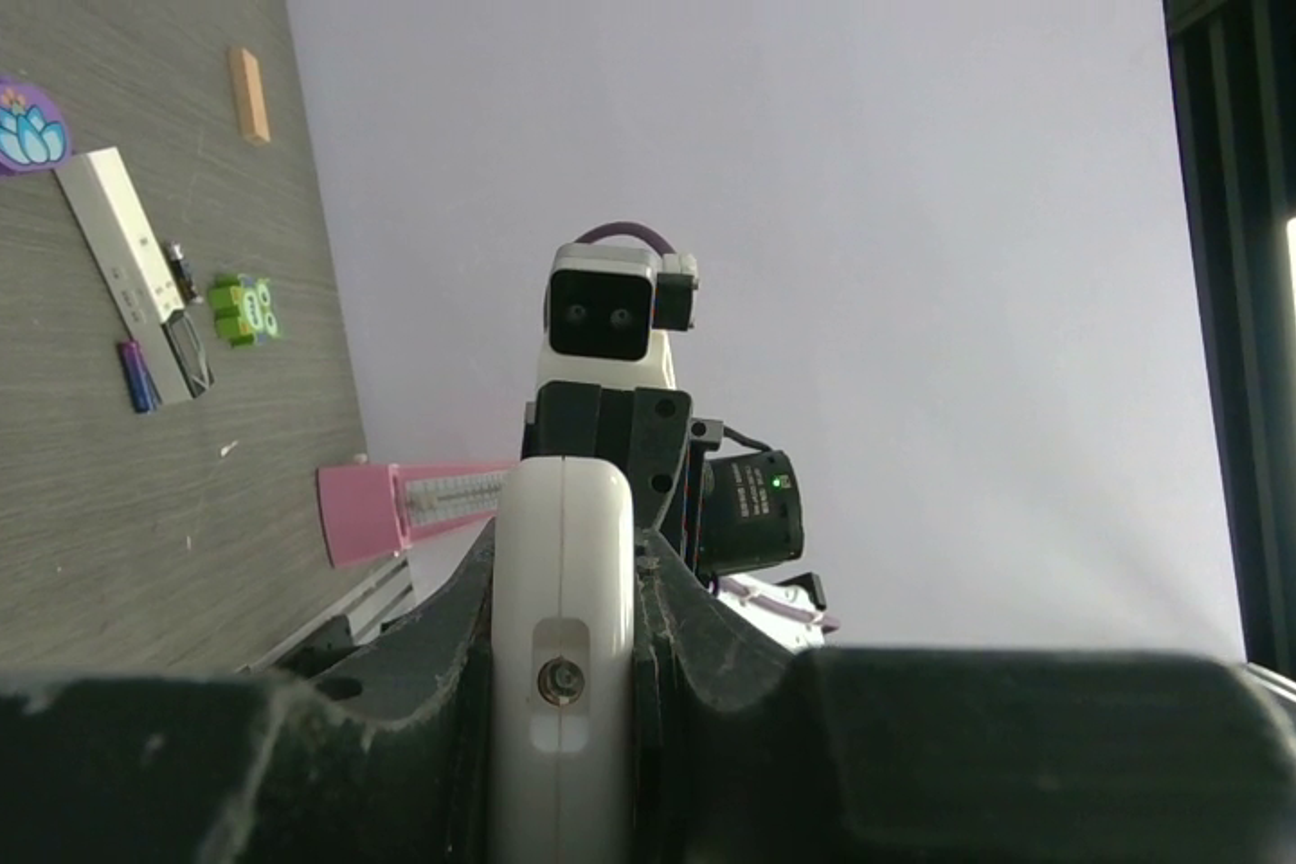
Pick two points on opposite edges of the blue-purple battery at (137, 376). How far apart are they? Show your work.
True span ≈ 4.5 cm
Endpoints: (126, 341), (150, 413)
Apparent span = √((150 - 126)² + (413 - 341)²) = 76 px
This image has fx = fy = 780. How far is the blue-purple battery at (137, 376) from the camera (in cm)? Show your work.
Depth = focal length × true span / apparent span = 780 × 4.5 / 76 = 46.2 cm
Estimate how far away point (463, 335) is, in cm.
86.7
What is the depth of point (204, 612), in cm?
50.2
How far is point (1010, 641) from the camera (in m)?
0.872
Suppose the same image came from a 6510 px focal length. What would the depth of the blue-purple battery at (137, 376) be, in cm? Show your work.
Depth = focal length × true span / apparent span = 6510 × 4.5 / 76 = 385.5 cm
